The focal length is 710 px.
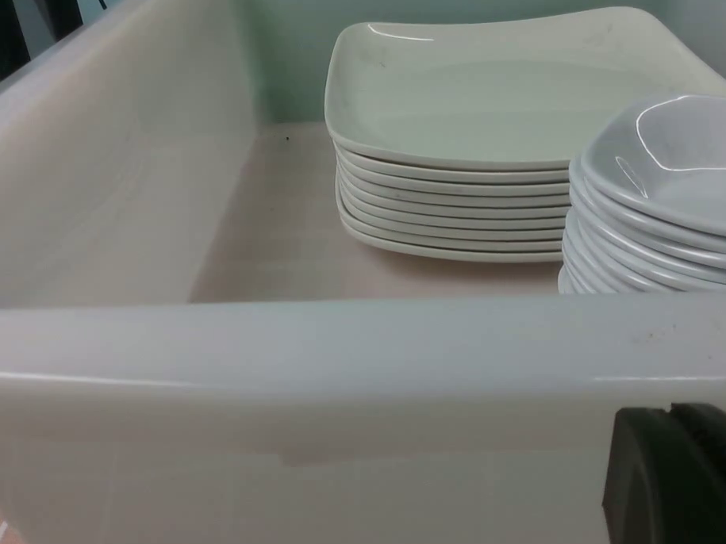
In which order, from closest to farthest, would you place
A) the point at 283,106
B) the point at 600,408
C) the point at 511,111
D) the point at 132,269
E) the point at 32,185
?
the point at 600,408, the point at 32,185, the point at 132,269, the point at 511,111, the point at 283,106

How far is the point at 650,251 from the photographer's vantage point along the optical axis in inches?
9.78

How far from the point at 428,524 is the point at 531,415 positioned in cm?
5.1

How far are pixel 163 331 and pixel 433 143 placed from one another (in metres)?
0.33

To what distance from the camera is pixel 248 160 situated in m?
0.56

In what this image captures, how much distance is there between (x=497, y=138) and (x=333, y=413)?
0.35 m

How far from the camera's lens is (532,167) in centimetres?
36.2

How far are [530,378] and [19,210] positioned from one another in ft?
0.66

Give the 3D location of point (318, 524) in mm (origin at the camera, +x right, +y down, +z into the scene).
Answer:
(-10, 59, 169)

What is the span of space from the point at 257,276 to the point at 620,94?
277mm

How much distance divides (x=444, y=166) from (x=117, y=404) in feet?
0.84

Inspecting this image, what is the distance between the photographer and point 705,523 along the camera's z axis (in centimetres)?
7.7

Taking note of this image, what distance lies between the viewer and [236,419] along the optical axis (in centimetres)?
13.6

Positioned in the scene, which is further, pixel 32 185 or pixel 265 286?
pixel 265 286

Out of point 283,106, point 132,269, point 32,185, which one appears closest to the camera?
point 32,185

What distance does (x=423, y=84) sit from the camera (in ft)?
1.69

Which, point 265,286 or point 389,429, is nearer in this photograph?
point 389,429

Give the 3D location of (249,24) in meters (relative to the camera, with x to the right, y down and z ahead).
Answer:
(-0.089, -0.195, 0.572)

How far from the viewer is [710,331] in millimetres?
126

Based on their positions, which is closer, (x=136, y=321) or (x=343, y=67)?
(x=136, y=321)

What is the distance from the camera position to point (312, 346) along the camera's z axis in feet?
0.45

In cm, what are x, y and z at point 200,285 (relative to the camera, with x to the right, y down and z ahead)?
(-9.6, 0.8, 42.8)

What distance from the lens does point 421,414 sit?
0.13 meters
